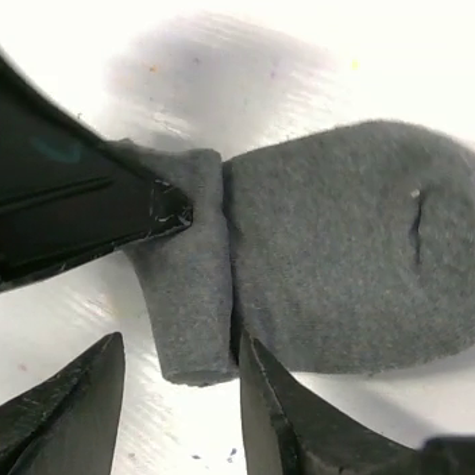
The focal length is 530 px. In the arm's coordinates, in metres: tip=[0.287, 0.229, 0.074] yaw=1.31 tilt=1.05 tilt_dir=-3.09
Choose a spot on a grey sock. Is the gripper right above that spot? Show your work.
Grey sock: at (182, 269)
Spot straight below the gripper: (263, 345)
Gap right in the picture ≈ -0.023 m
Gap up in the picture ≈ 0.028 m
Picture right, in the arm's axes = (cos(yaw), sin(yaw)) = (cos(1.31), sin(1.31)) = (0.258, 0.966)
Picture up, in the arm's axes = (-sin(yaw), cos(yaw)) = (-0.966, 0.258)
Move = gap right * picture right + gap up * picture up = -0.023 * (0.258, 0.966) + 0.028 * (-0.966, 0.258) = (-0.033, -0.015) m
Goal = tip + move = (0.287, 0.229) + (-0.033, -0.015) = (0.254, 0.214) m
Distance to move = sqrt((-0.033)^2 + (-0.015)^2) = 0.036 m
Lined up (within 0.02 m)? 0.036 >= 0.02, so no
